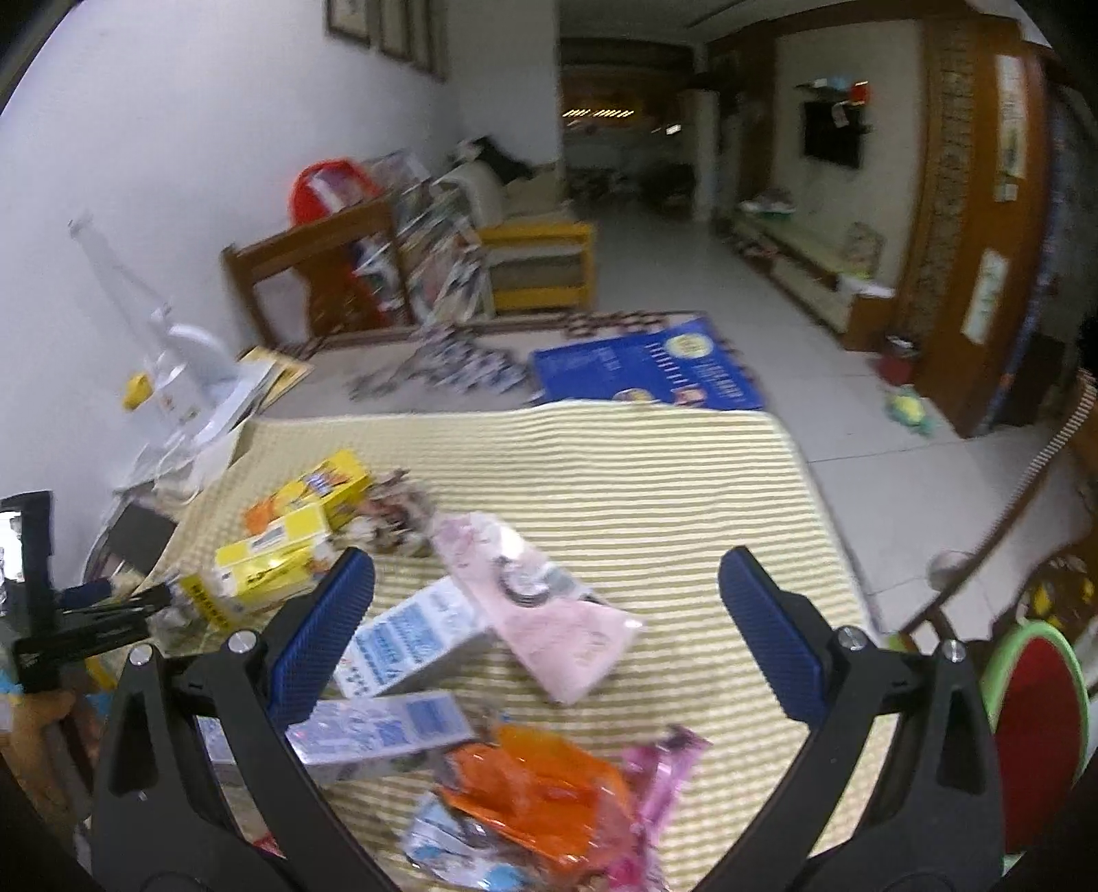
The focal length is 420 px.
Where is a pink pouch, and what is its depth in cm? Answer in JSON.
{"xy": [541, 604], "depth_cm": 25.1}
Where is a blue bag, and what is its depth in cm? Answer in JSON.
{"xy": [645, 374], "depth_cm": 49.9}
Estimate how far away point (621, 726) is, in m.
0.22
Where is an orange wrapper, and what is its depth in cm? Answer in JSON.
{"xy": [541, 788], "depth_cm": 14.7}
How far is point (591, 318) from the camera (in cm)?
64.7
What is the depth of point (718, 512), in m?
0.34
